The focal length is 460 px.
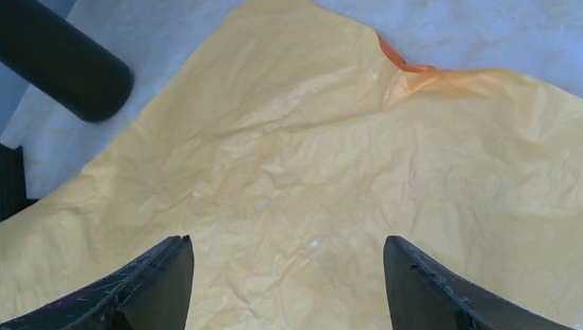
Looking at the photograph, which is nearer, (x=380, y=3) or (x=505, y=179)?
(x=505, y=179)

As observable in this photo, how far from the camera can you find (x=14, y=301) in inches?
19.08

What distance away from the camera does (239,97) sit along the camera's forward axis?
20.29 inches

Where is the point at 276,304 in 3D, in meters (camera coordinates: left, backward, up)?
(0.013, -0.379, -0.116)

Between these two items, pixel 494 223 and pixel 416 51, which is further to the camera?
pixel 416 51

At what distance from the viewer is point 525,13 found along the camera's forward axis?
39.3 cm

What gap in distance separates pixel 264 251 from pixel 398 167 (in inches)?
5.43

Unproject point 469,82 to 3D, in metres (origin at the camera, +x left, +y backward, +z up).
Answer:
(-0.140, -0.362, 0.065)

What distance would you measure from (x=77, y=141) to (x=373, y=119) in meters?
0.437

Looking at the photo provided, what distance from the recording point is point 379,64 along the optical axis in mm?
432

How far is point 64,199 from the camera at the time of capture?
554 millimetres

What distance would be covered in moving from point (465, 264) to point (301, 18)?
1.081ft

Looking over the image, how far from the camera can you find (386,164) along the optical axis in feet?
1.253

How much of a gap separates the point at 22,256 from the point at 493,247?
485 millimetres

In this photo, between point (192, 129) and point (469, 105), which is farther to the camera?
point (192, 129)

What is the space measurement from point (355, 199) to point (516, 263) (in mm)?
132

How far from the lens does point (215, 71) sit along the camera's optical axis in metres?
0.556

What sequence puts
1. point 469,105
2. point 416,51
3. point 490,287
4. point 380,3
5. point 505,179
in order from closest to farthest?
point 490,287, point 505,179, point 469,105, point 416,51, point 380,3

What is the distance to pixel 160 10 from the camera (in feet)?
2.250

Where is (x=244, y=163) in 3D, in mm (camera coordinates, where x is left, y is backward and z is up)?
(47, -465, 1)

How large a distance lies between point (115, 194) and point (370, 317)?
33.2 centimetres

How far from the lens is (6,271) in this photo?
0.504m

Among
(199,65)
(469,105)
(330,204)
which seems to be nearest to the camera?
(469,105)
